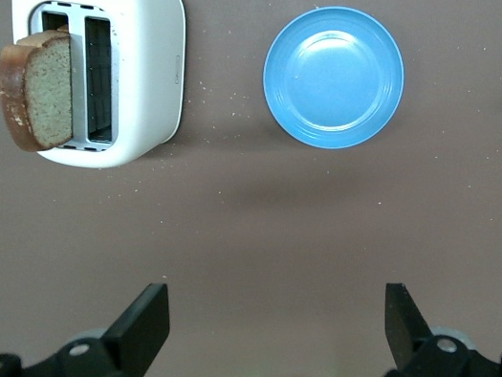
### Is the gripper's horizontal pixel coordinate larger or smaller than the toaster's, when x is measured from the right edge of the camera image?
smaller

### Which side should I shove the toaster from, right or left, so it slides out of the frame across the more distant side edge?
left

